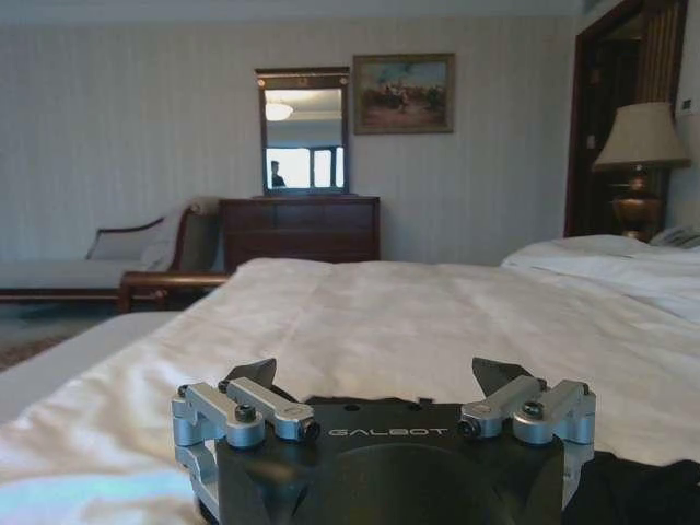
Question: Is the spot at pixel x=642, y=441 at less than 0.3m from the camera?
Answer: No.

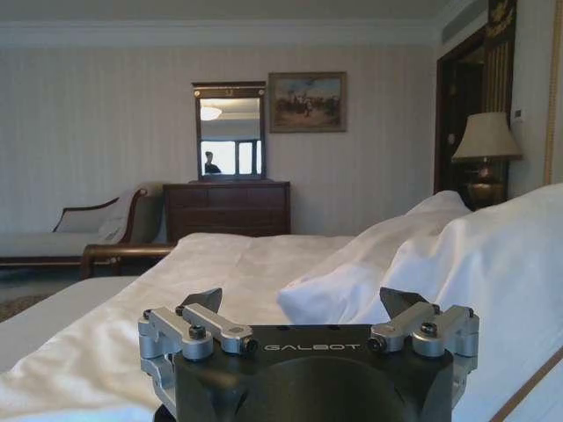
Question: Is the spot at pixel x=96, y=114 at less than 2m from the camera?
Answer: No.

